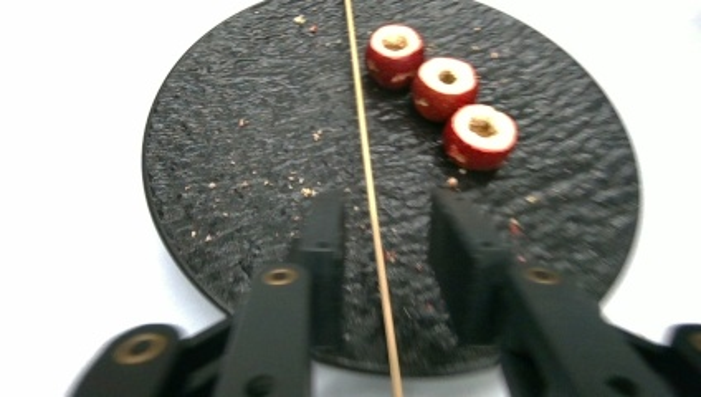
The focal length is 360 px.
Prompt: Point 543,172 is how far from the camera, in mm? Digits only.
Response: 158

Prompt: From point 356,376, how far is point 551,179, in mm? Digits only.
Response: 115

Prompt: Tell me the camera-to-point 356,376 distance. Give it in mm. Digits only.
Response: 125

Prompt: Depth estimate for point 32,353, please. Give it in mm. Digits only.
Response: 123

